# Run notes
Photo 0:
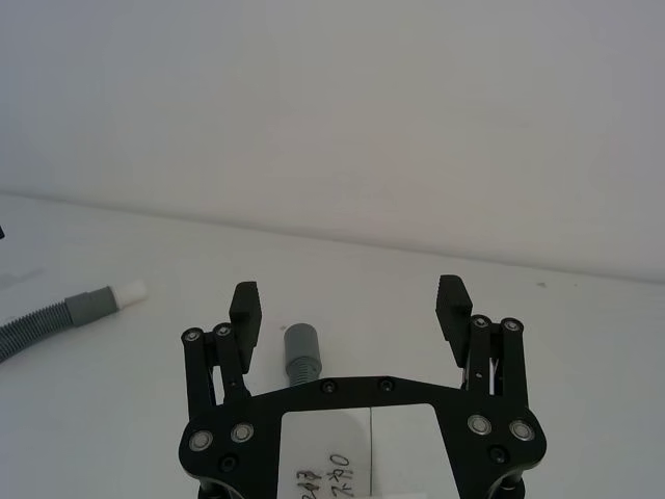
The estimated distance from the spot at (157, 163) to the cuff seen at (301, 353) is 13.9 in.
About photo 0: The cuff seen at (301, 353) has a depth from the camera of 11.6 in.
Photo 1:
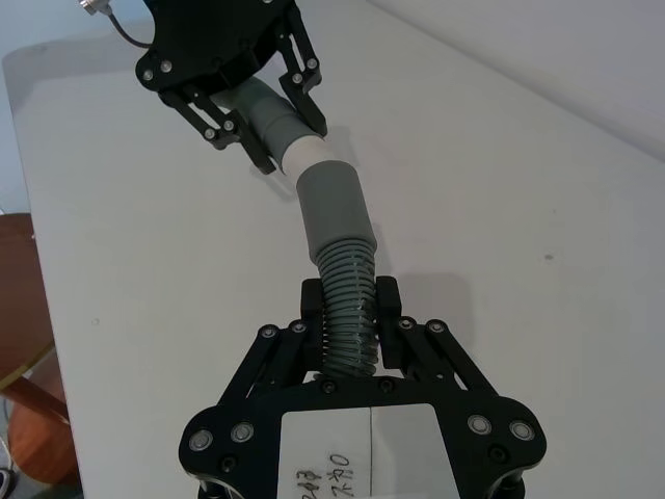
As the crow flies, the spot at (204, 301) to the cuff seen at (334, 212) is 6.8 in.
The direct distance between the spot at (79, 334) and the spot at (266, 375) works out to 9.2 in.
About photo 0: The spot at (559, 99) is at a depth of 14.6 in.
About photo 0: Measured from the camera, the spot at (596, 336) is 14.3 in away.
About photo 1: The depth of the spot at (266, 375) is 5.4 in.
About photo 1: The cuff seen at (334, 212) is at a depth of 6.9 in.
